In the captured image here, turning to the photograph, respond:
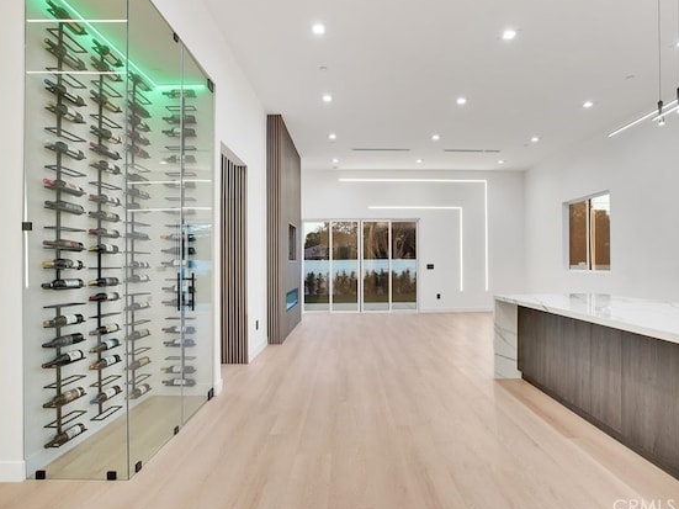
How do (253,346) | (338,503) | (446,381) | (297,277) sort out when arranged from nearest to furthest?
(338,503) < (446,381) < (253,346) < (297,277)

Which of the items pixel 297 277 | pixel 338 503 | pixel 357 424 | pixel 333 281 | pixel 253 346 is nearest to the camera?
pixel 338 503

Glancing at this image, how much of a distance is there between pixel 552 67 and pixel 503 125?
2076 millimetres

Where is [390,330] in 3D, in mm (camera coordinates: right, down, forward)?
(872, 1312, 7522)

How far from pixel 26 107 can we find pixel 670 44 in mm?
5413

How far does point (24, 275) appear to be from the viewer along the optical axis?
7.35ft

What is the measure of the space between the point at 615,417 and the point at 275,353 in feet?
12.8

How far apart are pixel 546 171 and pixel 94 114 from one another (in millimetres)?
8784

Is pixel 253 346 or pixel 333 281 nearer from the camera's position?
pixel 253 346

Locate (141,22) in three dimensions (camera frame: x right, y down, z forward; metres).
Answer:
(-1.19, -1.39, 2.66)

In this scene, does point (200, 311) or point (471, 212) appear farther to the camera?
point (471, 212)

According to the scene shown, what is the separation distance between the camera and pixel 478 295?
33.5 feet

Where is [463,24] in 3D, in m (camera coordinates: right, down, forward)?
(1.12, -2.08, 3.93)

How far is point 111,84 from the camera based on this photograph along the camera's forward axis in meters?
2.61

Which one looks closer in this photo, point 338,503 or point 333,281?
point 338,503

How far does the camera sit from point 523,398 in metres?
3.69

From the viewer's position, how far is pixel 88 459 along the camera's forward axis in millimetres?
2440

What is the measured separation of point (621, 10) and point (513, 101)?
2180 mm

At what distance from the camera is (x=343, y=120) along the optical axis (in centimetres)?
661

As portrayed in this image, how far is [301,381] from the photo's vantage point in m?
4.29

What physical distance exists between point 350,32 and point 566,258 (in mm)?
6659

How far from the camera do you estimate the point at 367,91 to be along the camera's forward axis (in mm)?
5511

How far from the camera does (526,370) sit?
4206 millimetres
